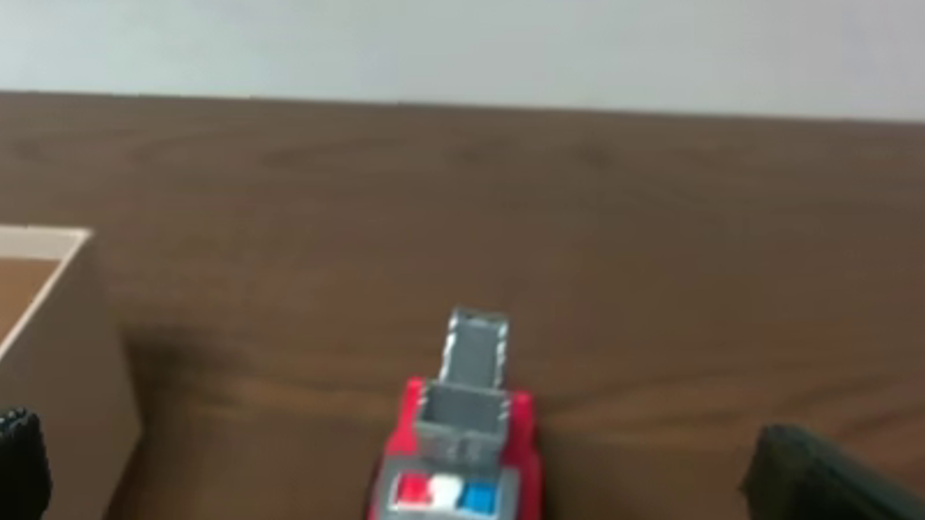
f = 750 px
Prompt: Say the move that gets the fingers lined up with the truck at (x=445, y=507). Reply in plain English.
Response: Translate 1.5cm right and 9.3cm down.

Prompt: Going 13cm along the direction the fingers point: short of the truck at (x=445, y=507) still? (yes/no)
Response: No.

